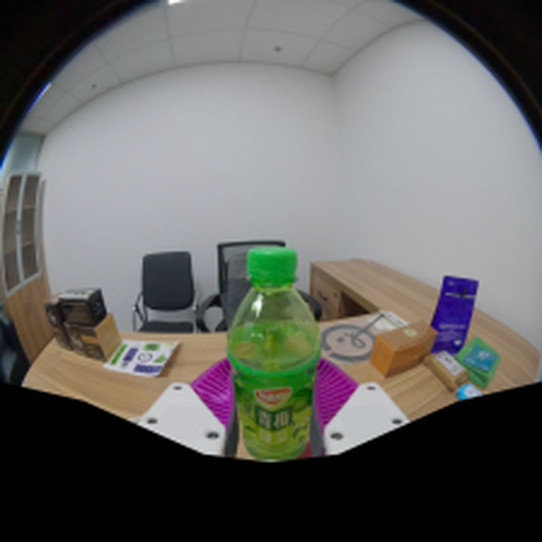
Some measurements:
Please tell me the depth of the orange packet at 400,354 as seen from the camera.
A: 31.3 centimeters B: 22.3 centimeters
A
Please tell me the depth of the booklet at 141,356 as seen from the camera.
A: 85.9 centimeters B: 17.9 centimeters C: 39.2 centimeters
C
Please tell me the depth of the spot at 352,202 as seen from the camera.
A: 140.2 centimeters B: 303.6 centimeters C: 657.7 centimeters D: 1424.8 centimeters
A
